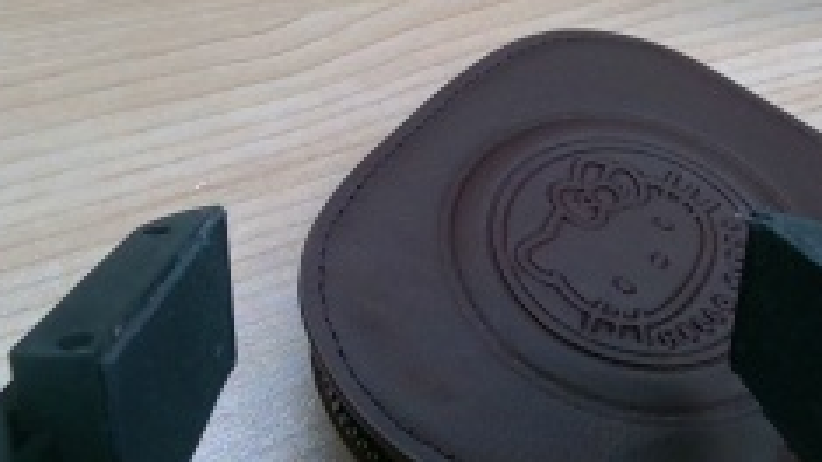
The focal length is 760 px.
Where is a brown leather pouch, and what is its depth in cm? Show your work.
Position in the image: (522, 250)
Edges: (328, 210), (736, 378)
Span in the image = √((736 − 328)² + (378 − 210)²) = 441 px
Physical span ≈ 7.0 cm
Distance = focal length × physical span ÷ span in the image = 760 × 7.0 ÷ 441 = 12.1 cm
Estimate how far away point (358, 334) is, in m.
0.115
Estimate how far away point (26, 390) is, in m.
0.065
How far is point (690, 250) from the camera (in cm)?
13.1
